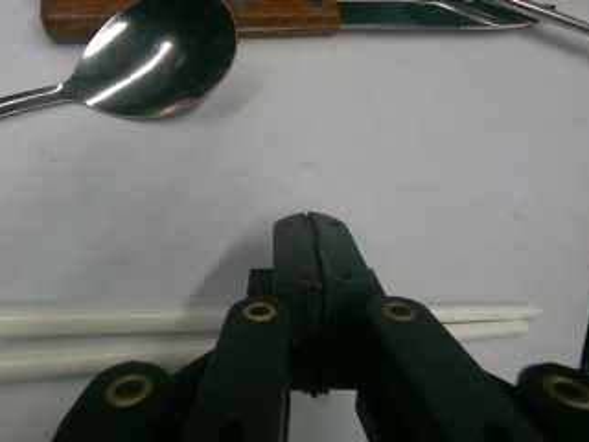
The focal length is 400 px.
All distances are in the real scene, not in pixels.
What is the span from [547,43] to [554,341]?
0.128 metres

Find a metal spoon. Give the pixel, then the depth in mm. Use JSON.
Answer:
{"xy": [159, 56], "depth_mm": 115}

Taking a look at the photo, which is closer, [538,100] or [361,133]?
[361,133]

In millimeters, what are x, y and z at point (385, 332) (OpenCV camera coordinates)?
(14, 17, 63)

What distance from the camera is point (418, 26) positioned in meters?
0.157

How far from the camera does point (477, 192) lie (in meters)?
0.139

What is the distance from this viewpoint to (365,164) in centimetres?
13.3

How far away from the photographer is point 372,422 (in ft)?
0.217

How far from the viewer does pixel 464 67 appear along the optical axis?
160 mm

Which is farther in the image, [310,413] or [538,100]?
[538,100]

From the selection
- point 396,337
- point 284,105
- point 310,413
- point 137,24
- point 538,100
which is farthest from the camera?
point 538,100

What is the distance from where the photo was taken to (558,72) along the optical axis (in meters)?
0.171

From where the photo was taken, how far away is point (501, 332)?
0.122 metres

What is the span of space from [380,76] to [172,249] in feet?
0.321

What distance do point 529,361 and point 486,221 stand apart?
0.144 ft

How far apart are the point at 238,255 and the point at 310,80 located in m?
0.069

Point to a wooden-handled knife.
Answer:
(277, 17)

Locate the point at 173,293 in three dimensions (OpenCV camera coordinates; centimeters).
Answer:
(-3.2, 1.9, 10.4)

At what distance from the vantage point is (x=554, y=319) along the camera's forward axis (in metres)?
0.127
